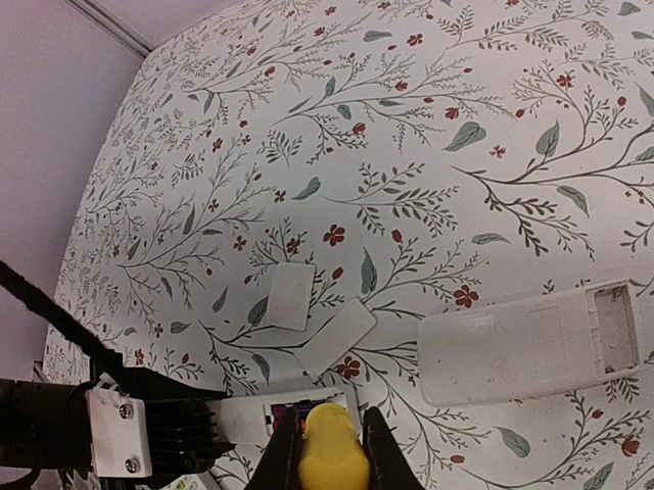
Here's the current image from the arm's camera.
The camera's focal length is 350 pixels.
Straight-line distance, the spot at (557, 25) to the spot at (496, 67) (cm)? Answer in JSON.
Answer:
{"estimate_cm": 8.2}
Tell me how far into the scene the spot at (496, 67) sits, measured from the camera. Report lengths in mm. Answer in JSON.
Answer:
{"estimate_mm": 234}
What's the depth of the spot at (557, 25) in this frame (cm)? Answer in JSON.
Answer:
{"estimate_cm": 21.6}
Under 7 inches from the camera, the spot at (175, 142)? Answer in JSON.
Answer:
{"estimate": false}
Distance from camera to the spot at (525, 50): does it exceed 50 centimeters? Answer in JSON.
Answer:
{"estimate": false}
